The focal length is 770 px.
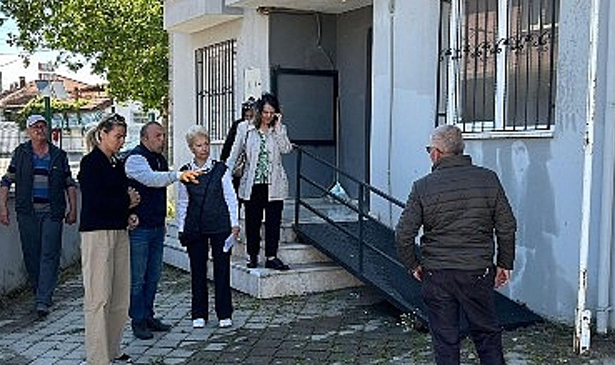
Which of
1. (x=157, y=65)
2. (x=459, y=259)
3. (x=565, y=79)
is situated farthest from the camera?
(x=157, y=65)

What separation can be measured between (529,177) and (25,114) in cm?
566

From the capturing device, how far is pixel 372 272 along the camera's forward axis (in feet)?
23.5

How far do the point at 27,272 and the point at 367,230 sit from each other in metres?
3.60

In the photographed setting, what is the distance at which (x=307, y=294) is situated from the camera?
785 cm

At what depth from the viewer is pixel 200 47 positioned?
41.8 ft

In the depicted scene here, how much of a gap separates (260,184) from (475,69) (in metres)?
2.35

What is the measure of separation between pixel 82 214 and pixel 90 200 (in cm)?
11

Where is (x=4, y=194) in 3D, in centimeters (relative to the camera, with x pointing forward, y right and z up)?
(739, -291, -11)

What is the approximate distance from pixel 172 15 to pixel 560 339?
8249mm

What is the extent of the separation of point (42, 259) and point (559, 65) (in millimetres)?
4985

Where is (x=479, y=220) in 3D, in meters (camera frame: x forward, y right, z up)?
(4.46, 1.00, -0.22)

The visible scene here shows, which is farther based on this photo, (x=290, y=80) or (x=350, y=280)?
(x=290, y=80)

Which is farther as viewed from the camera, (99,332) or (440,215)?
(99,332)

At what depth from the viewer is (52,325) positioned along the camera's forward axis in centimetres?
693

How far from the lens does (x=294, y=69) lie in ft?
34.5

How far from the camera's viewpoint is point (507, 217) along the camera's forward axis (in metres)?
4.52

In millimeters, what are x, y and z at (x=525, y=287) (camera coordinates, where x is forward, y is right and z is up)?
(6846, 1958, -942)

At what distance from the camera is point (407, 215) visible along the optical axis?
179 inches

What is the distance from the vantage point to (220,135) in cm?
1205

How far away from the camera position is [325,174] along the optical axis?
1081cm

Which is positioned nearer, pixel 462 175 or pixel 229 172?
pixel 462 175

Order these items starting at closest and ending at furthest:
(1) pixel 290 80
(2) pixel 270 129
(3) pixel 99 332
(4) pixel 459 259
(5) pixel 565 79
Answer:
(4) pixel 459 259 → (3) pixel 99 332 → (5) pixel 565 79 → (2) pixel 270 129 → (1) pixel 290 80
